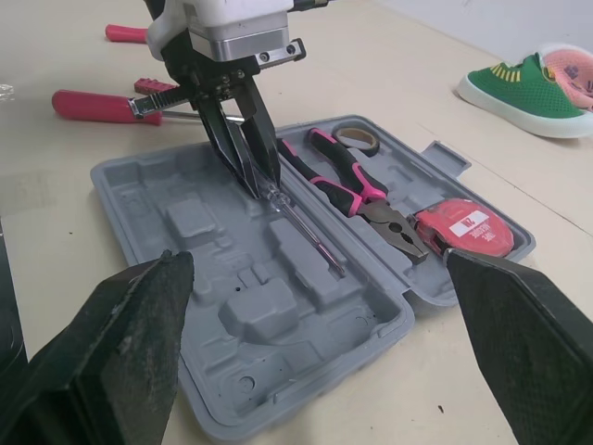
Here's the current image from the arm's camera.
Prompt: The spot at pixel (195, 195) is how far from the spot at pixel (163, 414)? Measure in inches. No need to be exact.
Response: Best guess: 8 in.

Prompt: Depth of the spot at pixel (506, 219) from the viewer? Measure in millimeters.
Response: Looks like 263 mm.

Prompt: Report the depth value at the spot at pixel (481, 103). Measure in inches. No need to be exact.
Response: Looks like 19 in.

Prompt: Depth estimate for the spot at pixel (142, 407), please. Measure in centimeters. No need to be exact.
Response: The camera is 6 cm from the spot at pixel (142, 407).

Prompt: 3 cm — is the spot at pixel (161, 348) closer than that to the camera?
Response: No

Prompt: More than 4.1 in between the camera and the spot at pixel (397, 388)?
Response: Yes

